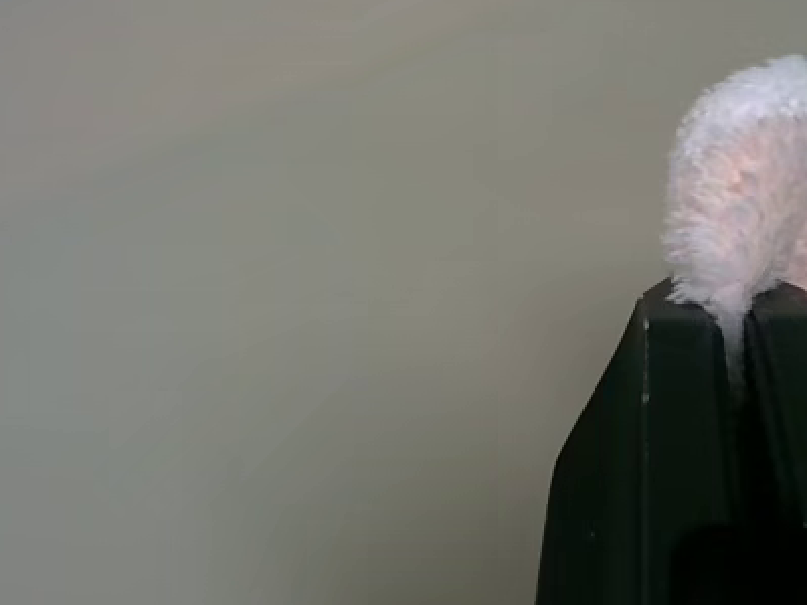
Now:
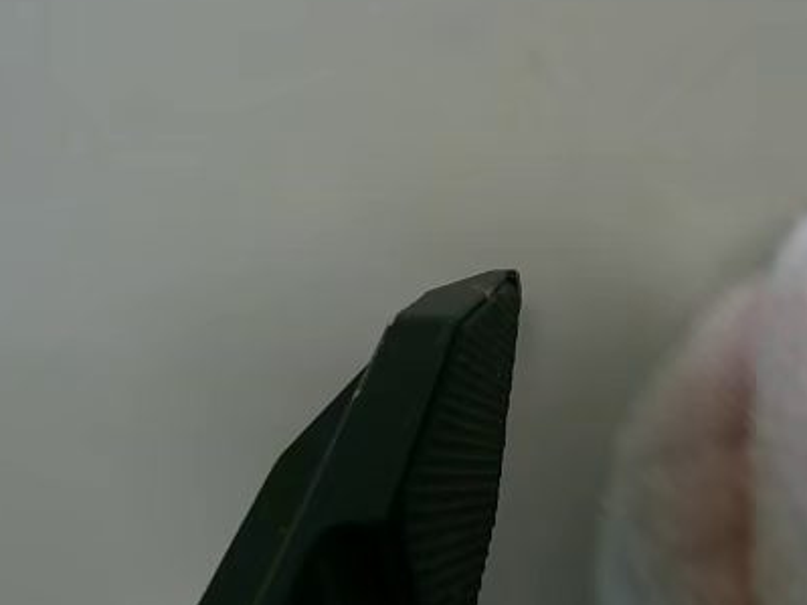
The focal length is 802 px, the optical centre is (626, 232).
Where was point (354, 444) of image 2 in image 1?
on the gripper
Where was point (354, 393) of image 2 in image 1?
on the gripper
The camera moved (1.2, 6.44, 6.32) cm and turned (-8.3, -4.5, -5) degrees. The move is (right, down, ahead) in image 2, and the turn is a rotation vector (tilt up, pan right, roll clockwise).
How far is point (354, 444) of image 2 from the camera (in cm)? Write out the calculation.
Match in image 1: it moves with the camera, so can't triangulate
Depth ≈ 6.5 cm
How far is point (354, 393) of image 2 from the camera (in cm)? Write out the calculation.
Match in image 1: it moves with the camera, so can't triangulate
Depth ≈ 6.9 cm
